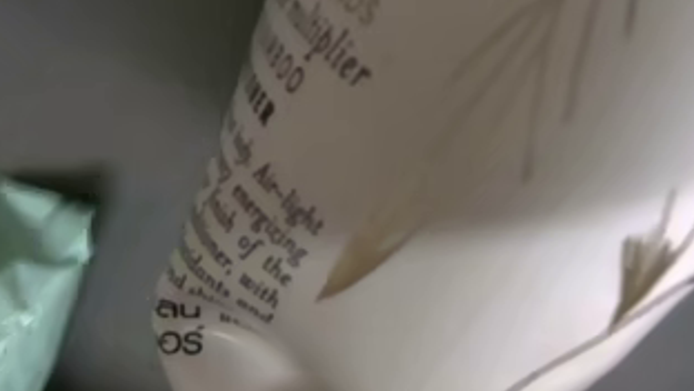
Comparing the point at column 405, row 296 and the point at column 98, row 261, the smaller distance from the camera belongs to the point at column 405, row 296.
Along the camera's viewing axis, the point at column 683, row 354 is 12.7 cm out.
In camera coordinates, the point at column 50, row 329 has a depth of 13.2 cm.
